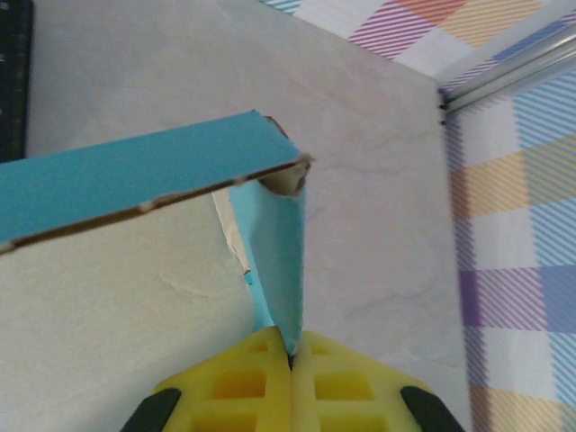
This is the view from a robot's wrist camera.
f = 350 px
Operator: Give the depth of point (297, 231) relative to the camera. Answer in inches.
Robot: Somewhere near 2.6 in.
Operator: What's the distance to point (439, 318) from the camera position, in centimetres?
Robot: It's roughly 48.0 cm from the lens.
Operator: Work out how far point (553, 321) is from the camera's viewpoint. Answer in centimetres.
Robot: About 47.5 cm from the camera.
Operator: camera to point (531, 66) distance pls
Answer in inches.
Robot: Its depth is about 20.2 in.
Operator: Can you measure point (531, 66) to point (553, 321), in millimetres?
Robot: Best guess: 365 mm.
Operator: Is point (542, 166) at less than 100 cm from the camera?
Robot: yes
